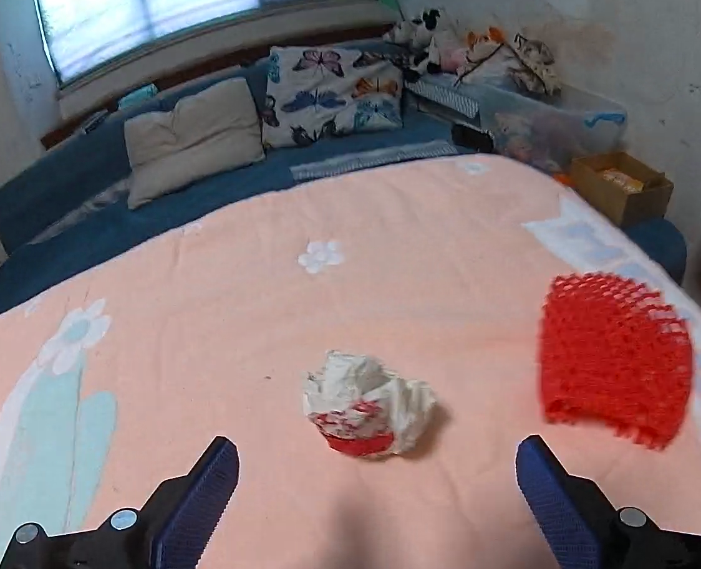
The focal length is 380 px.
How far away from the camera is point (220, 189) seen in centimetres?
129.6

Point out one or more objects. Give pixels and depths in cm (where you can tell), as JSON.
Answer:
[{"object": "pink blanket-covered bed", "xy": [226, 312], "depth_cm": 29.0}, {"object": "red foam mesh sleeve", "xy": [616, 359]}, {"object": "crumpled white-and-red paper wrapper", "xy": [370, 409], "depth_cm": 16.3}]

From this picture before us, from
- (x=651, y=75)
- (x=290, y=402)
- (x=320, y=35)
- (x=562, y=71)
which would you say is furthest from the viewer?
(x=320, y=35)

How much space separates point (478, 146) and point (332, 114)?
0.62m

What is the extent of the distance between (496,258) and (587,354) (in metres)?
0.13

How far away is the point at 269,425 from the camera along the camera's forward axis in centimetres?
20.9

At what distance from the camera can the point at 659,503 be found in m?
0.13

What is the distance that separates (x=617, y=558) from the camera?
0.05m

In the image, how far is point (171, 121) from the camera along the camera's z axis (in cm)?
139.2

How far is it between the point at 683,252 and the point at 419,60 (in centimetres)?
132.6

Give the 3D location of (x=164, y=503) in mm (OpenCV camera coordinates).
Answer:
(-44, 49, 71)

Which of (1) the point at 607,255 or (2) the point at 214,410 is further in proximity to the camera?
(1) the point at 607,255

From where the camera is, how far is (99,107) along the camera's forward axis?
158.4 centimetres

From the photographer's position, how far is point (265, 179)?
127.7 cm

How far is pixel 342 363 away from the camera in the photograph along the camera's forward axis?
0.592 ft

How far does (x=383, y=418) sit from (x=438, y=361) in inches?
2.97

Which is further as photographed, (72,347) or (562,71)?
(562,71)

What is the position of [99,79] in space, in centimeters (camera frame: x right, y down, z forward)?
(-152.2, -130.4, 172.0)
